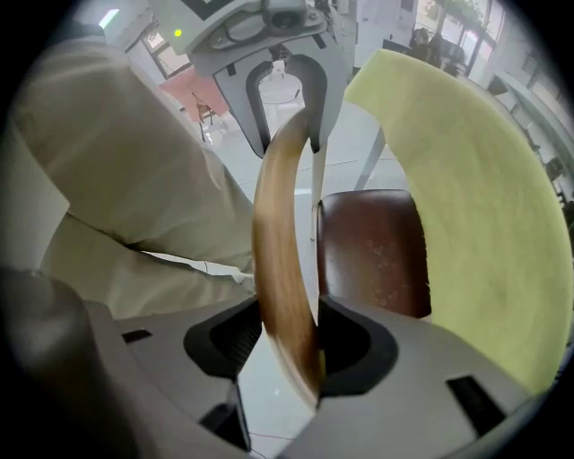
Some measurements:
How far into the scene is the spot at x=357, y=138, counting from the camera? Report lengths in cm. It's 113.6 centimetres away.
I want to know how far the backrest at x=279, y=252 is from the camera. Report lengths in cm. That's 8.6 centimetres.
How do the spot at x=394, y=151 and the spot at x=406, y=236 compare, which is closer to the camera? That would be the spot at x=394, y=151.
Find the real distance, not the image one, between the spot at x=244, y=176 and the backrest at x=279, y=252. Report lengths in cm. About 121.9 centimetres.
